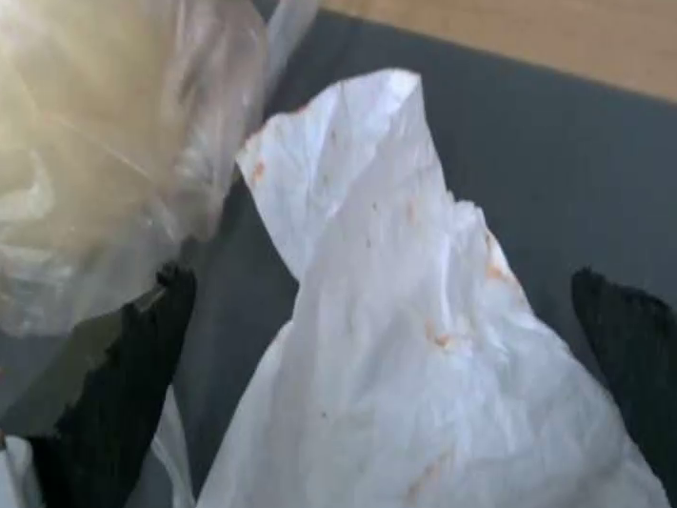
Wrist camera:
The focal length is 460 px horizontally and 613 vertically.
point [408, 56] to the napkin at [424, 399] straight line ... 4.5 inches.
the napkin at [424, 399] depth value ... 3.6 inches.
point [408, 56] observed depth ... 6.9 inches.
range point [5, 258] to point [239, 251] ... 2.0 inches.
depth at point [239, 251] ... 4.9 inches.
measured depth of point [589, 152] ... 6.0 inches.
